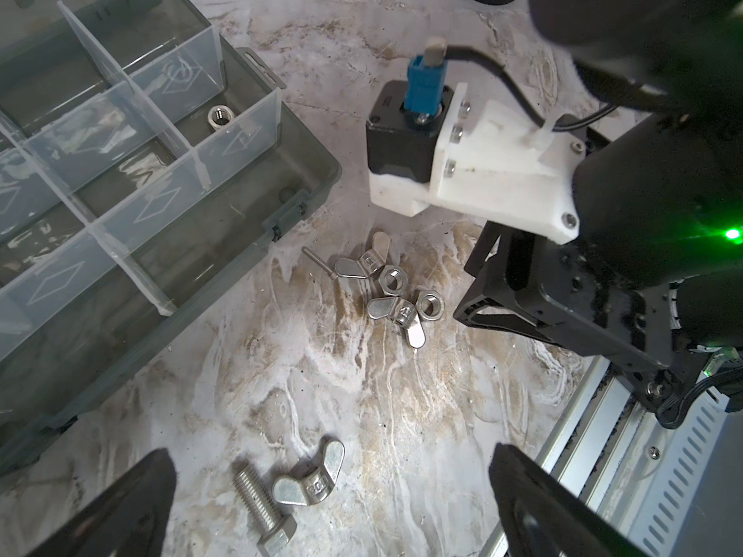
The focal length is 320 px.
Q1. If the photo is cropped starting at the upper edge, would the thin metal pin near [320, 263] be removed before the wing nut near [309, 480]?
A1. Yes

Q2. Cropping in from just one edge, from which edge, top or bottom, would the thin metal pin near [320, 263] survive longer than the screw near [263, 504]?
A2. Bottom

